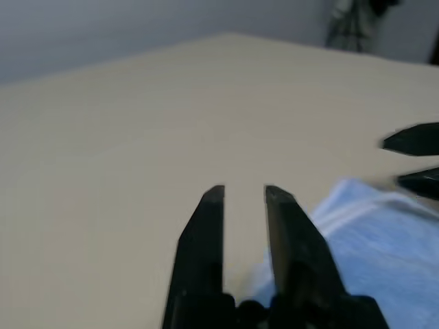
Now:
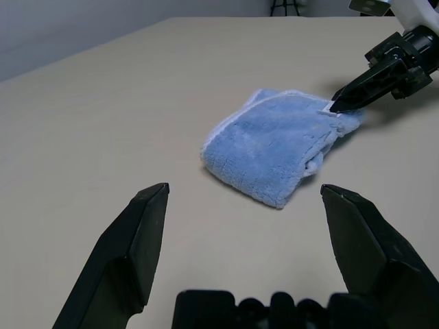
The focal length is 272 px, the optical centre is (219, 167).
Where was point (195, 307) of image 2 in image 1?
on the gripper
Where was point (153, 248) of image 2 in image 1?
on the gripper
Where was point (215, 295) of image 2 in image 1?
on the gripper
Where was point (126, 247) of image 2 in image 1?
on the gripper
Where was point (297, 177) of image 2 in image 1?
out of view
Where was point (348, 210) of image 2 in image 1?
on the gripper
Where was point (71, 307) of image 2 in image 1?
on the gripper
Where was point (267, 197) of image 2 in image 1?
out of view
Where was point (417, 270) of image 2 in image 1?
on the gripper
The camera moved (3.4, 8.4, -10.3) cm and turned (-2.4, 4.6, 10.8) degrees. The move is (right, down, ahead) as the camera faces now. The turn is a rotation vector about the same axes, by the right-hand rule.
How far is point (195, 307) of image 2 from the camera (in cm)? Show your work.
Same point in image 1: it moves with the camera, so can't triangulate
Depth ≈ 6.1 cm
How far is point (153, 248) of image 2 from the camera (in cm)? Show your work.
Same point in image 1: it moves with the camera, so can't triangulate
Depth ≈ 9.7 cm
